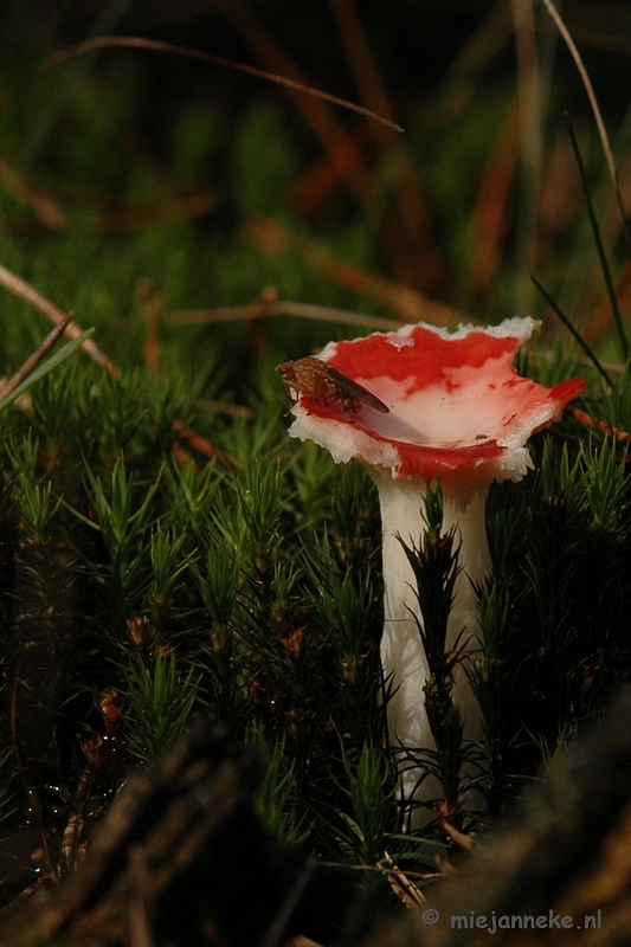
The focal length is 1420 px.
range to the white mushroom stem at <406, 610> = 12.6 cm.
d(the mushroom at <413, 450>, the thin stick at <207, 58>) = 6.3 cm.
farther from camera (the mushroom at <413, 450> vs the thin stick at <207, 58>) = The thin stick.
the brown insect at <328, 385> camera range = 12.6 cm.
depth of the blade of grass at <598, 240> = 13.7 cm.
sensor-to-surface at <382, 633> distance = 13.0 cm.
